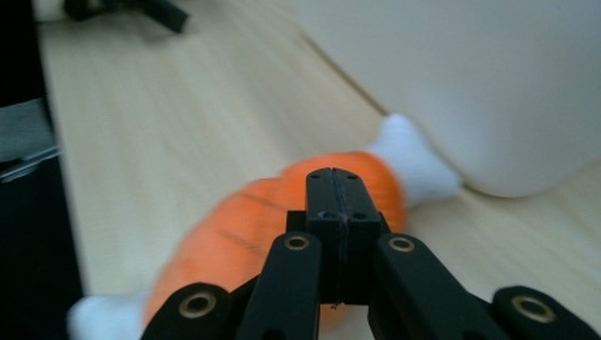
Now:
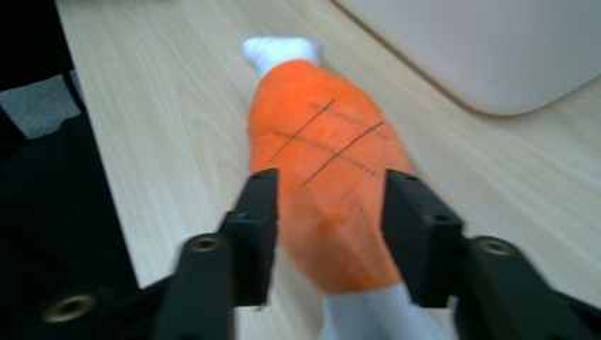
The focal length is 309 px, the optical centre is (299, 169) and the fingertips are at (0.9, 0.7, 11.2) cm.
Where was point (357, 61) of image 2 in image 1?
[353, 126]
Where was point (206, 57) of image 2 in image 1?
[196, 112]
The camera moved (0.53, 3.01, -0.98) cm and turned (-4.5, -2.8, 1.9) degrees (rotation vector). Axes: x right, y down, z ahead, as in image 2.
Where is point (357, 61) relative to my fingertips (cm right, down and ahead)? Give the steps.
Same point in image 1: (353, 126)
Lens distortion: small
With the camera's turn undone = (353, 126) rotated by (4.5, 2.8, -1.9) degrees = (368, 98)
Parallax in y = 98 - 61 = 37 px
Pixels from centre = 98 - 169 = -71 px
Depth = (focal length * move down - pixels from centre * move ahead) / parallax = (309 * 3.01 - (-71) * (-0.98)) / 37 = (930.09 - 69.58) / 37 = 860.51 / 37 = 23.3 cm
Right of the camera = (x - centre x) * depth / focal length = (357 - 299) * 23.3 / 309 = 4.4 cm
Down from the camera = (y - centre y) * depth / focal length = (61 - 169) * 23.3 / 309 = -8.1 cm
From the fingertips = (right, down, depth) - fingertips = (4.4, -8.1, 23.3) - (0.9, 0.7, 11.2) = (3.5, -8.8, 12.1) cm
Would the fingertips close on that exact spot? no
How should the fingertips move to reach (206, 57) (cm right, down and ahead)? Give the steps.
Same point in image 1: (196, 112)
Lens distortion: small
With the camera's turn undone = (196, 112) rotated by (4.5, 2.8, -1.9) degrees = (209, 91)
Parallax in y = 91 - 57 = 34 px
Pixels from centre = 91 - 169 = -78 px
Depth = (focal length * move down - pixels from centre * move ahead) / parallax = (309 * 3.01 - (-78) * (-0.98)) / 34 = (930.09 - 76.44) / 34 = 853.65 / 34 = 25.1 cm
Right of the camera ~ -7.7 cm
Down from the camera ~ -9.2 cm
From the fingertips = (right, down, depth) - fingertips = (-7.7, -9.2, 25.1) - (0.9, 0.7, 11.2) = (-8.6, -9.9, 13.9) cm
Would the fingertips close on that exact spot? no
